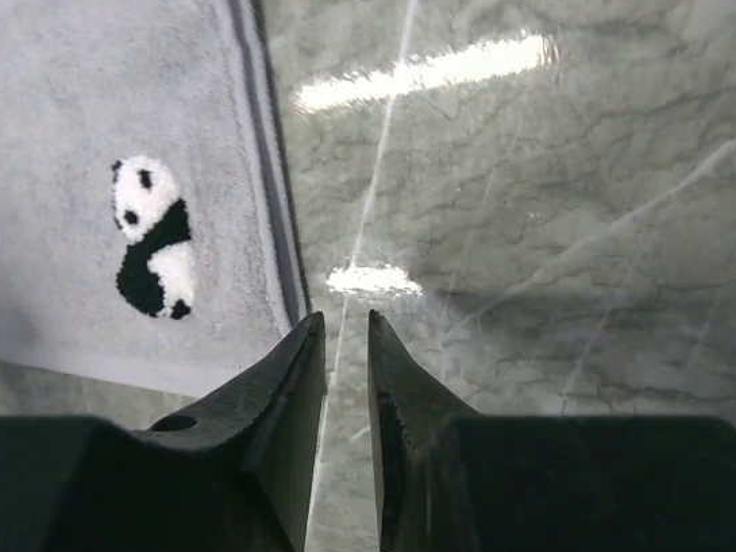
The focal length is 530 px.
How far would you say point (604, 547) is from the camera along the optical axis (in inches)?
1.16

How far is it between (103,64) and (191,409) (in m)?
0.182

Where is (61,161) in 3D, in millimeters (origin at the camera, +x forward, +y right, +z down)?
(239, -141, -53)

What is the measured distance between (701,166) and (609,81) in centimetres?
2.8

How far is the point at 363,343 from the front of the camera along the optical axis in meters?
0.183

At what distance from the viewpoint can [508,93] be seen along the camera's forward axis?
13.5 centimetres

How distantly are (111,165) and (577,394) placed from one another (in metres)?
0.197

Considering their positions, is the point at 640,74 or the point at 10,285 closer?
the point at 640,74

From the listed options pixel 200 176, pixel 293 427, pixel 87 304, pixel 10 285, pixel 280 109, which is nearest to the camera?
pixel 293 427

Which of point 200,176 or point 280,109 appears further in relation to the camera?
point 200,176

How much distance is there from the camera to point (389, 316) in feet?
0.572

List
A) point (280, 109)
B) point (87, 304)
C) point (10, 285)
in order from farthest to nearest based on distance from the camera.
point (10, 285)
point (87, 304)
point (280, 109)

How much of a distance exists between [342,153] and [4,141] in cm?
20.1

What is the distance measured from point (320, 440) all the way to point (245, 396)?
12.7cm

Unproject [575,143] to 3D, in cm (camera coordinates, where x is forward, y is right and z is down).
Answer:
(13.1, 5.1, -3.3)

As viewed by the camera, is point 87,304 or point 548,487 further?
point 87,304

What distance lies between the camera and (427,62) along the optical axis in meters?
0.143

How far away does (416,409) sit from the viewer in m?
0.083

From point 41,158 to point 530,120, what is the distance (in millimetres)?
228

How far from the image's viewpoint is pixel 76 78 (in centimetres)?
21.9

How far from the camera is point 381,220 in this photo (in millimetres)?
165

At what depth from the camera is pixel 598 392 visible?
0.146 m

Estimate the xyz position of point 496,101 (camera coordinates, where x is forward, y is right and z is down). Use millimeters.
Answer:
(137, 33, -45)
